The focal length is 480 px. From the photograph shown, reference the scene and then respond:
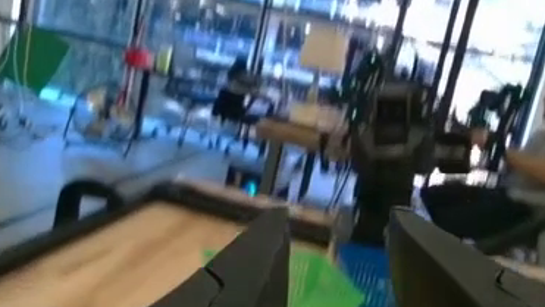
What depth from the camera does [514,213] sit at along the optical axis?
198.9 centimetres

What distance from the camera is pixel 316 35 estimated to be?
2421 mm

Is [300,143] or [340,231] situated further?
[300,143]

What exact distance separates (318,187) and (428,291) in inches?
124.17

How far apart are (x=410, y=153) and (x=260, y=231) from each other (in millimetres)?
506

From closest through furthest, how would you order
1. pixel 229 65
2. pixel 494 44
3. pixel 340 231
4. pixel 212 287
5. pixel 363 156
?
pixel 212 287
pixel 363 156
pixel 340 231
pixel 494 44
pixel 229 65

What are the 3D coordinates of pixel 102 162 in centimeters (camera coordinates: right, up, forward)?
(-135.7, -7.0, 388.3)

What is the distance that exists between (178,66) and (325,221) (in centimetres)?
418.8

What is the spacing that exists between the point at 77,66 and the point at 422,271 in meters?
5.33

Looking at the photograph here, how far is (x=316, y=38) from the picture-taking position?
242.1 centimetres

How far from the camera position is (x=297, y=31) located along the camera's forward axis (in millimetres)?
4571

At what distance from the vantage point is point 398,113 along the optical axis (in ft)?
1.94

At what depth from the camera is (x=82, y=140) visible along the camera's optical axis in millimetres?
4386

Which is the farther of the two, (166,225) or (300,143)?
(300,143)

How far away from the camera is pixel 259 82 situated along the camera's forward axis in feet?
14.96

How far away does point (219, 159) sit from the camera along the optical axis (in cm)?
472.6

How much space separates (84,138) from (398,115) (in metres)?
4.21

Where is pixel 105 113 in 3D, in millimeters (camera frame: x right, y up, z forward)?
(-1526, 363, 4437)

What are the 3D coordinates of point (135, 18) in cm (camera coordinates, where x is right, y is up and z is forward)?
(-135.8, 134.9, 481.0)

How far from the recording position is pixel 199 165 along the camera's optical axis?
438.6cm

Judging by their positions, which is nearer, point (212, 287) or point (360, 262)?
point (212, 287)

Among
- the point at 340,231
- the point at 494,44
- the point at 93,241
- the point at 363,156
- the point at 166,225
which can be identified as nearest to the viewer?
the point at 363,156

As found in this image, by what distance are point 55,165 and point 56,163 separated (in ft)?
0.16
